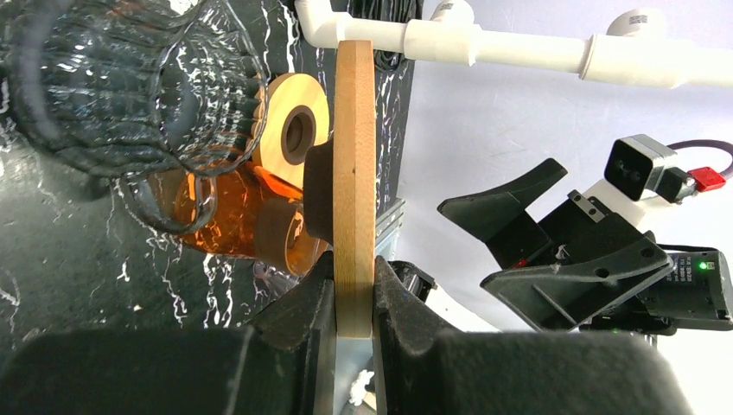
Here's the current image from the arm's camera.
Taking depth into account, point <166, 183> and point <131, 202> are 3 cm apart.
The camera sees point <217, 271> at a depth of 36 cm.
Seen from the camera, point <464, 303> lies at a depth of 87 cm.
Point <217, 271> and point <471, 321> are 40 cm apart.
Looking at point <471, 321> and point <131, 202>, the one further back is point <471, 321>.
The estimated depth of point <156, 137> from the camera is 17 cm.
The camera is separated from point <166, 183> by 28 cm.
